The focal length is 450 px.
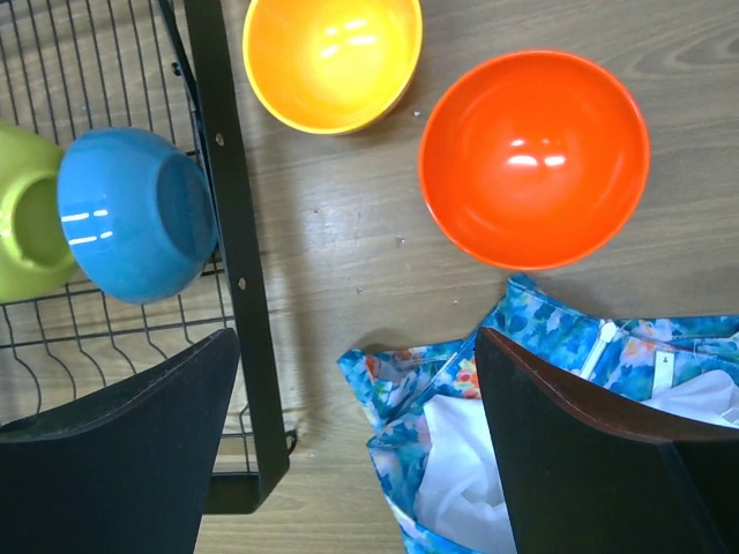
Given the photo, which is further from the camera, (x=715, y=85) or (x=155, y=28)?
(x=155, y=28)

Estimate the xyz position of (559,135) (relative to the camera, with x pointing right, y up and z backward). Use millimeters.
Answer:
(102, 79, -246)

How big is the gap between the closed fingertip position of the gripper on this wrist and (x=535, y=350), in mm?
161

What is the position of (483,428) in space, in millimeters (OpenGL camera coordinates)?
(74, -100, -304)

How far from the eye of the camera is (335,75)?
0.305 metres

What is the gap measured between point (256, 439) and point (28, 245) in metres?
0.179

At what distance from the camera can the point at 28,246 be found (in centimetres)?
26.0

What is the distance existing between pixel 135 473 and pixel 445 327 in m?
0.262

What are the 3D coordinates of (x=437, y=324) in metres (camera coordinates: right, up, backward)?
(0.047, -0.033, -0.330)

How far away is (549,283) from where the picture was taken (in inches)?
12.17

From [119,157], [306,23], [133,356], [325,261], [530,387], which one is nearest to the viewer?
[530,387]

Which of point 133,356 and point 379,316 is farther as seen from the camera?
point 133,356

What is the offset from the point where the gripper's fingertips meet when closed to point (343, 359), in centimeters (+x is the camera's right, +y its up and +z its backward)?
(-1.5, -3.9, -18.4)

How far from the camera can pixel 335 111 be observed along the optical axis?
0.994 feet

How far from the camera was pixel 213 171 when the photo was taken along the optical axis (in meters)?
0.282

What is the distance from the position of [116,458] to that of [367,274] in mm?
264

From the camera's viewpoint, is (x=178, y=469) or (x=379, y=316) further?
(x=379, y=316)

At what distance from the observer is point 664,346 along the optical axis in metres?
0.291

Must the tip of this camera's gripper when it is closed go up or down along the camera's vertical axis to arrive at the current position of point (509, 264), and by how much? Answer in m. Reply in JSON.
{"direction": "up", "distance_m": 0.027}

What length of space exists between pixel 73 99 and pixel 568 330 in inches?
16.54

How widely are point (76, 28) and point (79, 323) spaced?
248mm

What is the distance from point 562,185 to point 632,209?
39mm

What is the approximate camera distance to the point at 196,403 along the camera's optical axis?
11.3cm

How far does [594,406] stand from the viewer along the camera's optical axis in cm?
8.1

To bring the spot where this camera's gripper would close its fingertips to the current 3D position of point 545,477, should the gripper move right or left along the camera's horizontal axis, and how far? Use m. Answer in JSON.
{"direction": "right", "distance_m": 0.040}

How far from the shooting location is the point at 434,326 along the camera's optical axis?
330mm

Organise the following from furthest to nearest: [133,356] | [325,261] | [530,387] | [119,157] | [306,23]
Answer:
[133,356]
[325,261]
[306,23]
[119,157]
[530,387]
